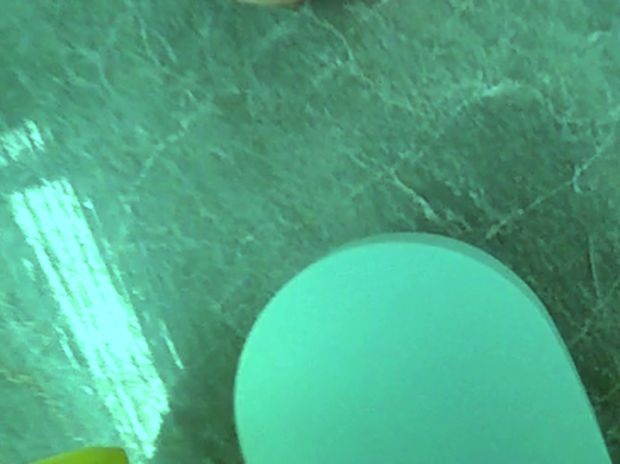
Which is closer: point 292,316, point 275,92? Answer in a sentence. In this photo, of point 292,316 and point 275,92, the one closer to the camera is point 292,316.
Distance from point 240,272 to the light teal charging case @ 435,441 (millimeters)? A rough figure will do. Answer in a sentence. The distance separating the light teal charging case @ 435,441 and point 240,272 is roughly 43 mm.
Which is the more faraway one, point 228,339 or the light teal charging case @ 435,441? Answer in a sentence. Between point 228,339 and the light teal charging case @ 435,441, the one lying at greater depth is point 228,339.
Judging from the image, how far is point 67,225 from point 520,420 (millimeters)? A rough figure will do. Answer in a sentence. The direct distance between point 67,225 and point 520,420 works out to 77 mm.
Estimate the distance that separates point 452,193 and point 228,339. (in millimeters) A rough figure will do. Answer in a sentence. Measured point to point, point 452,193 and point 228,339 are 41 mm apart.
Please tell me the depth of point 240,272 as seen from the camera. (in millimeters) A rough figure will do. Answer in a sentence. Relative to the camera, point 240,272 sits at a depth of 104 mm.
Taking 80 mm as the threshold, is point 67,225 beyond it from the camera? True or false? true
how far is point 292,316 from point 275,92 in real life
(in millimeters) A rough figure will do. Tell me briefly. Point 275,92 and point 292,316 sit about 39 mm from each other.
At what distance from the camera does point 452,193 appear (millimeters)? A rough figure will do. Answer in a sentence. Seen from the camera, point 452,193 lies at a depth of 94 mm.
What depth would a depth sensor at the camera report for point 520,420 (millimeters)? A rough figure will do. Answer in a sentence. Relative to the camera, point 520,420 sits at a depth of 70 mm.
